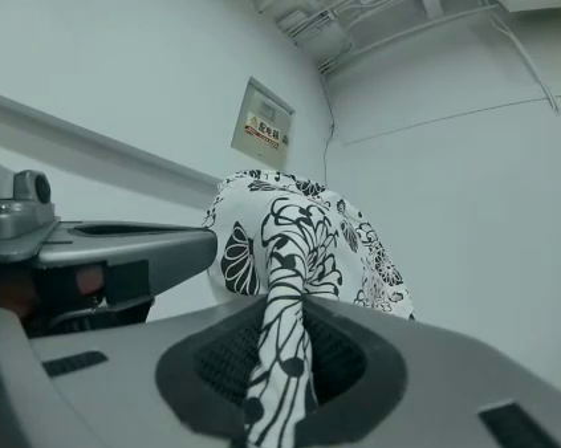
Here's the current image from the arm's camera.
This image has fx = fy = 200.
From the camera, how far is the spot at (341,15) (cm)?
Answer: 97 centimetres
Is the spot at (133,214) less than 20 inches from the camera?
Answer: nope
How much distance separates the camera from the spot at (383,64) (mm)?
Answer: 1120 millimetres
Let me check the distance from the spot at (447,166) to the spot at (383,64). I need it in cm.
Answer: 94 centimetres
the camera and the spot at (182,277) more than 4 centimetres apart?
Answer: yep
